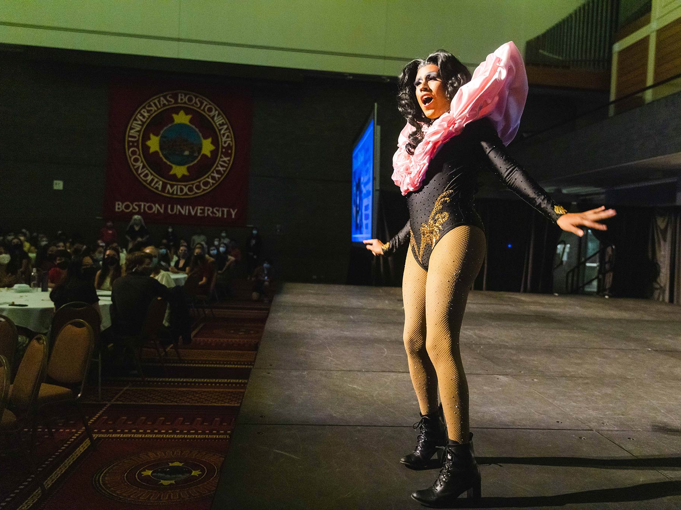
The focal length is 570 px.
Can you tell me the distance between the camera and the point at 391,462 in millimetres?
1638

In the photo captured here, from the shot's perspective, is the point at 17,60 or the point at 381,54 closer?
the point at 381,54

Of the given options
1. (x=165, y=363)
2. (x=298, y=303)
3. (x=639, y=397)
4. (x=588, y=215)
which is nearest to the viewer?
(x=588, y=215)

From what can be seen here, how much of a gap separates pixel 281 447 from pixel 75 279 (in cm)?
282

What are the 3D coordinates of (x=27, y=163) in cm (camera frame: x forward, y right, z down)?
(1214, -655, -192)

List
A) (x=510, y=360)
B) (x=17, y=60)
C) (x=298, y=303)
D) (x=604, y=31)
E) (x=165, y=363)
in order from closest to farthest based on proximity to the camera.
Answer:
(x=510, y=360), (x=165, y=363), (x=298, y=303), (x=604, y=31), (x=17, y=60)

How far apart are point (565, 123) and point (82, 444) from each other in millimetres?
9051

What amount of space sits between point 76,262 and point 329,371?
212 cm

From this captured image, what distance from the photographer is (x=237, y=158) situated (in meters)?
12.7

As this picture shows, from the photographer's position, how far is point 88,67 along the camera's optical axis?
1223 cm

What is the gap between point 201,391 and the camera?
4.01 m

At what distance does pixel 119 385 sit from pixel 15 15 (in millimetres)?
8723

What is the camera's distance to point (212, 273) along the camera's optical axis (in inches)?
300

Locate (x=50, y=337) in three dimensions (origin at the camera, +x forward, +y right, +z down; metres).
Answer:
(3.47, -1.74, 0.50)

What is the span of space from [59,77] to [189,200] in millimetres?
3738

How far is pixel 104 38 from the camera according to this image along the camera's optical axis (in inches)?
399

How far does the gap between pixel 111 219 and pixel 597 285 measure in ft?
32.8

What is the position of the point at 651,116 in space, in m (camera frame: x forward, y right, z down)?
(7.35, 4.06, -1.81)

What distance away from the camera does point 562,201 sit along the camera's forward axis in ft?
35.7

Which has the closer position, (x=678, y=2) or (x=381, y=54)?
(x=678, y=2)

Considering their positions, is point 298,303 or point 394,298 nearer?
point 298,303

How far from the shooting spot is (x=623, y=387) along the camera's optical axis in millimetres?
2820

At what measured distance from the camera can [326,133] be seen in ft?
42.6
